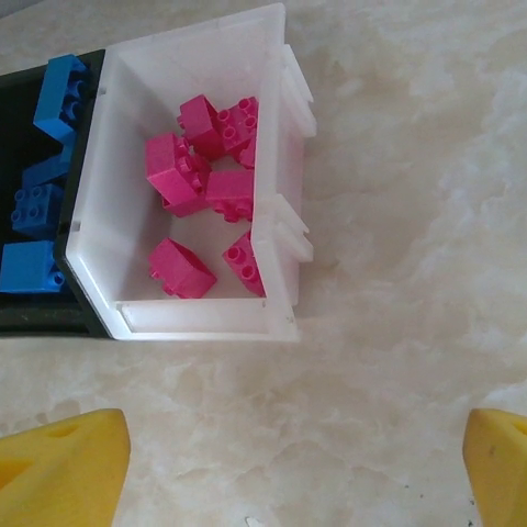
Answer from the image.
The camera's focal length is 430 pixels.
Query: How far forward is the pink lego at (186, 277), measured from the fingertips along where the gripper points? In cm, please.
Result: 16.5 cm.
Query: Relative to the gripper, how far over to the left or right is the pink lego at (186, 277)? In cm, please.
Result: 6.5 cm to the left.
Query: Looking down from my wrist, is the white translucent bin at (230, 59) off to my left? Yes or no?
Result: Yes.
Query: How much should the hand move up or down, in its own frame, to line up with the white translucent bin at (230, 59)? In cm, please.
Result: 7.3 cm up.
Query: After a 10 cm push forward along its pointing axis, is the end effector still shy of the white translucent bin at (230, 59)? Yes or no?
Result: Yes.
